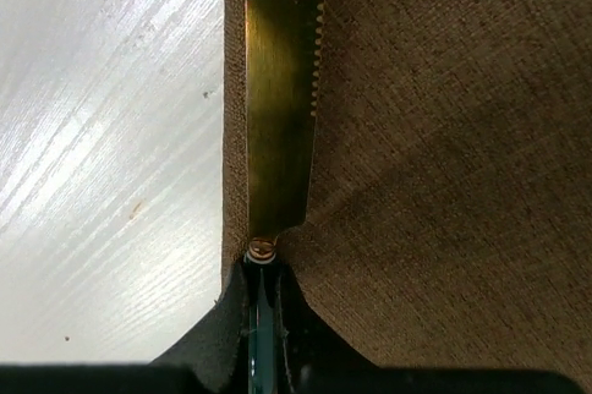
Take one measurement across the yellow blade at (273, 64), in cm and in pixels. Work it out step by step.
True size ≈ 1.7 cm
Edges: (245, 64), (318, 65)
Size in pixels = √((318 − 245)² + (65 − 64)²) = 73 px
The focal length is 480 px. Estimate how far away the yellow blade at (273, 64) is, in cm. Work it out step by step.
Depth = focal length × true size ÷ size in pixels = 480 × 1.7 ÷ 73 = 11.2 cm
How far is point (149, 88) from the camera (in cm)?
13.8
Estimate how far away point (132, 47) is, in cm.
13.2
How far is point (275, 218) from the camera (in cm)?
13.4
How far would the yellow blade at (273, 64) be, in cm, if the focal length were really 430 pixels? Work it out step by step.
Depth = focal length × true size ÷ size in pixels = 430 × 1.7 ÷ 73 = 10.0 cm
